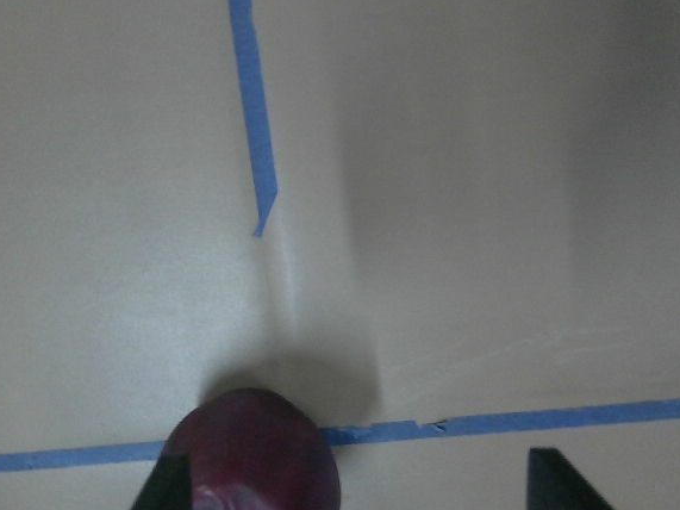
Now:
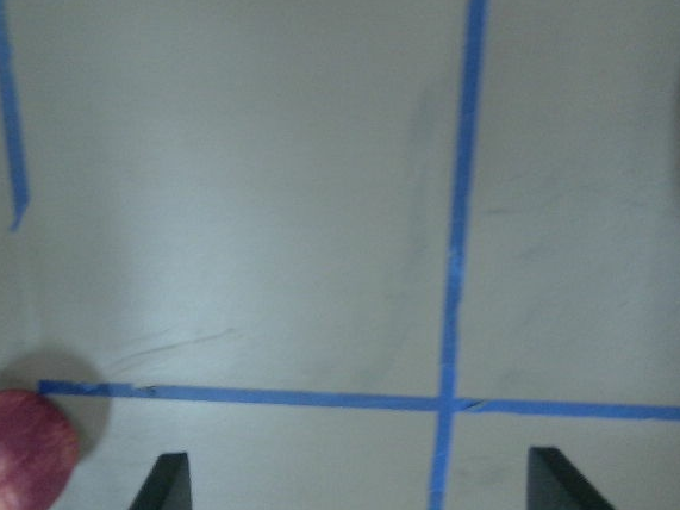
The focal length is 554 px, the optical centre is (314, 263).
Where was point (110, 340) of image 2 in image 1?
[387, 365]
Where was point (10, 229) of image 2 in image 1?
[253, 236]
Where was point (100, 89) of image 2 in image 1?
[369, 33]
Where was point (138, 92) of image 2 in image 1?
[420, 28]
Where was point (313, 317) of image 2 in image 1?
[664, 299]
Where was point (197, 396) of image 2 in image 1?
[505, 425]
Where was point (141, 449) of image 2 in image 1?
[429, 505]
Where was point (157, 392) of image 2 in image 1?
[451, 427]
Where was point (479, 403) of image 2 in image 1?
out of view
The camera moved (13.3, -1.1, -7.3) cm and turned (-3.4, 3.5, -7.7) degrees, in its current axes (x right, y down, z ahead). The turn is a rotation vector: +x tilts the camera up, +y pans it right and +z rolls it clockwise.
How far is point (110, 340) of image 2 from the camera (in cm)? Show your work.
Match in image 1: (387, 365)
Lens distortion: small
Without the rotation = (387, 365) rotated by (3.4, -3.5, 7.7) degrees = (340, 337)
Shift in x = 340 - 110 = 230 px
Pixels from centre = 340 - 314 = 26 px
Depth = (focal length * move right - pixels from centre * move ahead) / shift = (554 * 13.3 - 26 * (-7.3)) / 230 = (7368.2 - (-189.8)) / 230 = 7558 / 230 = 32.9 cm
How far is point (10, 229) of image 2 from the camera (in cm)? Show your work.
Match in image 1: (253, 236)
Lens distortion: small
Without the rotation = (253, 236) rotated by (3.4, -3.5, 7.7) degrees = (225, 192)
Shift in x = 225 - 10 = 215 px
Pixels from centre = 225 - 314 = -89 px
Depth = (focal length * move right - pixels from centre * move ahead) / shift = (554 * 13.3 - (-89) * (-7.3)) / 215 = (7368.2 - 649.7) / 215 = 6718.5 / 215 = 31.2 cm
